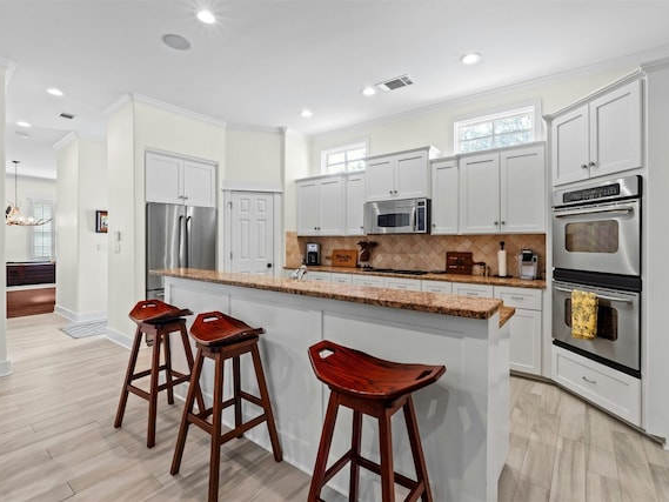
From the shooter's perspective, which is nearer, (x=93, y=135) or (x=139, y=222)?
(x=139, y=222)

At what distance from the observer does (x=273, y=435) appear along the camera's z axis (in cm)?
207

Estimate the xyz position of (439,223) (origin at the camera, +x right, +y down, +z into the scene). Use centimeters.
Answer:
(124, -32, 407)

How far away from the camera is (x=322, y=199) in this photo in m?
5.17

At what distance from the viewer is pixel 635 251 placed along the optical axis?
7.57ft

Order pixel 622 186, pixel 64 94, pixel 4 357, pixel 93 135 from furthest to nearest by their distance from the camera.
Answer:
pixel 93 135, pixel 64 94, pixel 4 357, pixel 622 186

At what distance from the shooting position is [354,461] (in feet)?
5.13

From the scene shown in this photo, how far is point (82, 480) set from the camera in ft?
6.35

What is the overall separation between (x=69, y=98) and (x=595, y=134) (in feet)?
17.9

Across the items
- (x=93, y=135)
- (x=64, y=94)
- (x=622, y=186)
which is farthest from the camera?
(x=93, y=135)

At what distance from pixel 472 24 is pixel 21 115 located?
5738mm

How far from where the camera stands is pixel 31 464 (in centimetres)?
209

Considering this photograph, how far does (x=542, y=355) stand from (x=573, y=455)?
119cm

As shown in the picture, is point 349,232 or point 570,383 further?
point 349,232

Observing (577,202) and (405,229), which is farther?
(405,229)

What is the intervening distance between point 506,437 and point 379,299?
1246 mm

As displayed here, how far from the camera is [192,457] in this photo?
2.11 m

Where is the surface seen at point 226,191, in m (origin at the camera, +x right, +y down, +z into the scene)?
(-1.54, -0.85, 5.02)

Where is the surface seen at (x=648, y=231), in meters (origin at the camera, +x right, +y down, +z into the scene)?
(2.06, -0.13, 2.22)

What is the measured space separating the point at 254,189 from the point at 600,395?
4.59 m

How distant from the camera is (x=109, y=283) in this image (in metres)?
4.65

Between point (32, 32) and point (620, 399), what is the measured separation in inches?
210

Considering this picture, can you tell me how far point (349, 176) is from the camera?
489 cm
